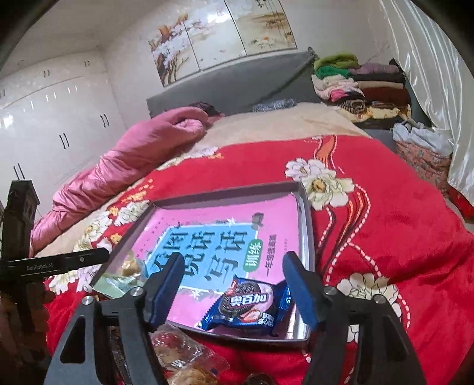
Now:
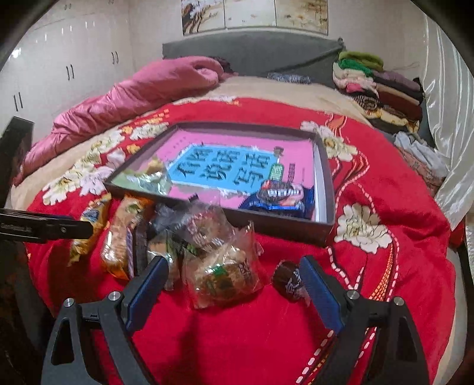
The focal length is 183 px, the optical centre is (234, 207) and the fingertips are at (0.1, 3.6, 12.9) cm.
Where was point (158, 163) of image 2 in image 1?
[132, 262]
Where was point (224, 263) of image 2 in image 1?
out of view
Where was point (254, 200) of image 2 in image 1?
[216, 314]
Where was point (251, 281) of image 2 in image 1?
out of view
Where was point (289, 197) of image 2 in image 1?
[254, 307]
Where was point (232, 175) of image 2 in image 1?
[205, 267]
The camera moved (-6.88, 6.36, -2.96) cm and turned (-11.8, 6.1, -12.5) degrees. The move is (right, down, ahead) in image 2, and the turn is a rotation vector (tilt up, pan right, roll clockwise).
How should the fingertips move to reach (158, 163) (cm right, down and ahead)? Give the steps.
Match in image 1: (132, 262)
Lens distortion: too large to triangulate
Estimated depth: about 24.2 cm
Right of the camera: about -11.0 cm
Down from the camera: about -6.4 cm
Offset = (right, down, depth) - fingertips = (-11.0, -6.4, 24.2) - (0.1, 3.6, 12.9) = (-11.1, -10.0, 11.3) cm
Between the fingers? no
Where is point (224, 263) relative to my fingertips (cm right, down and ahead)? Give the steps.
Match in image 1: out of view, so can't triangulate
Estimated depth: about 12.3 cm
Right of the camera = (x - centre x) * depth / focal length = (224 - 234) * 12.3 / 183 = -0.7 cm
Down from the camera = (y - centre y) * depth / focal length = (263 - 207) * 12.3 / 183 = 3.8 cm
Offset = (right, down, depth) - fingertips = (-0.7, 3.8, 12.3) - (0.1, 3.6, 12.9) = (-0.8, 0.2, -0.6) cm
Between the fingers? yes
